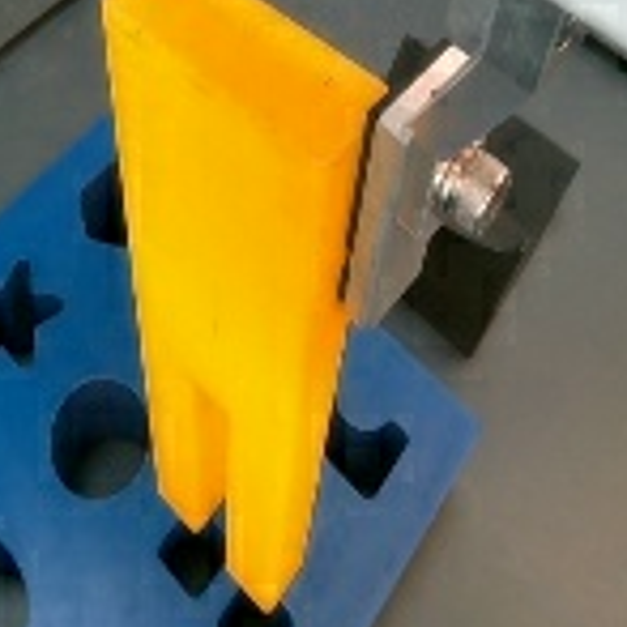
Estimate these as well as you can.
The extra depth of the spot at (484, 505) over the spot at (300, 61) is 0.23 metres.
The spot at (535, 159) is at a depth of 0.41 metres.
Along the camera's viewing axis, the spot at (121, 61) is 0.13 metres out.
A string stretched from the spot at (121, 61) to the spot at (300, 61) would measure 0.04 metres.
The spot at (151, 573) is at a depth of 0.26 metres.
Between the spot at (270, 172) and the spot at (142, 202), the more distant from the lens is the spot at (142, 202).
